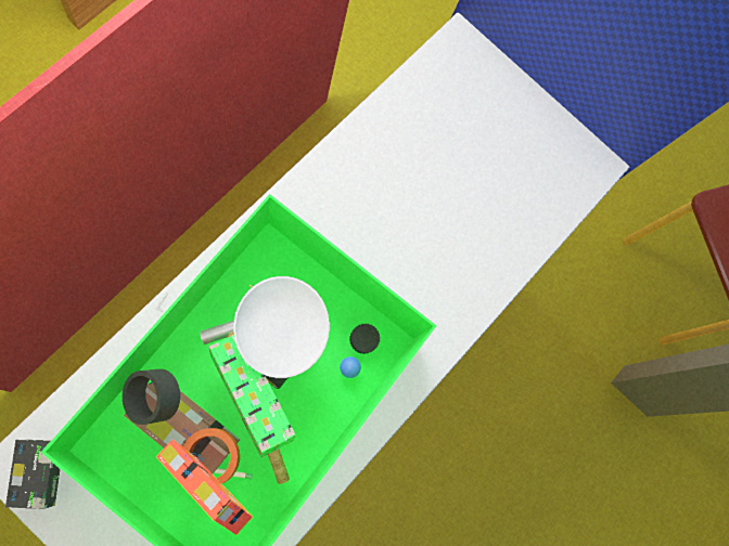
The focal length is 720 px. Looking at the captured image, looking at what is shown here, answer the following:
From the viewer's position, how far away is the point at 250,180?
2520 mm

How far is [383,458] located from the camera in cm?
237.2

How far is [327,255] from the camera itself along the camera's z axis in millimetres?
1424

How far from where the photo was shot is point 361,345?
4.799 feet

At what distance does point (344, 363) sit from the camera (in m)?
1.44

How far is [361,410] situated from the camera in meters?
1.42

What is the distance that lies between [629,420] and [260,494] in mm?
1598

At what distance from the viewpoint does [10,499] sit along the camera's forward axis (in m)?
1.26

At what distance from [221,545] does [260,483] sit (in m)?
0.13

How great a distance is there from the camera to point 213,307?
1460 millimetres

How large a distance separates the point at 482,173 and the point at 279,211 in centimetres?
49.4

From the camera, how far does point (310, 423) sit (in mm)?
1437

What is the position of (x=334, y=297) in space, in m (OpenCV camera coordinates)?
(-0.062, 0.051, 1.503)

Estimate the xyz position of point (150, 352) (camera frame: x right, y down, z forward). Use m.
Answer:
(-0.412, 0.153, 1.381)

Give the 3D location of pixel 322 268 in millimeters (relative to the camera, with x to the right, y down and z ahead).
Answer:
(-88, -10, 1513)

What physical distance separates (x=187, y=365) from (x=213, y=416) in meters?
0.11

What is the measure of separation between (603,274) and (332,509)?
1269 millimetres

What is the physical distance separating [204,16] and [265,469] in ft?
2.97
